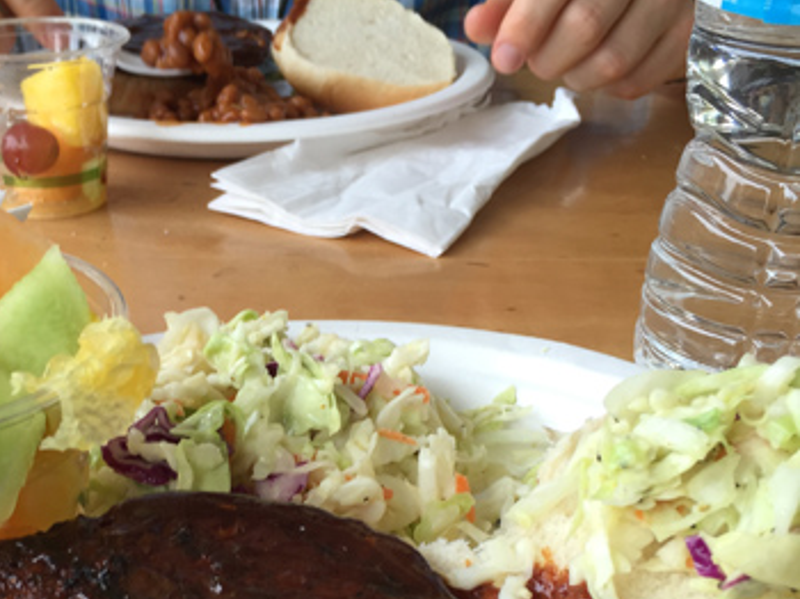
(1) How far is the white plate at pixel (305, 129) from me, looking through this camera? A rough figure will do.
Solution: approx. 67 centimetres
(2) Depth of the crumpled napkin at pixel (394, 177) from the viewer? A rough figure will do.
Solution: approx. 66 centimetres
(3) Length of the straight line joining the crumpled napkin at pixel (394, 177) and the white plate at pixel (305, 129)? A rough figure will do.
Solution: approx. 5 centimetres
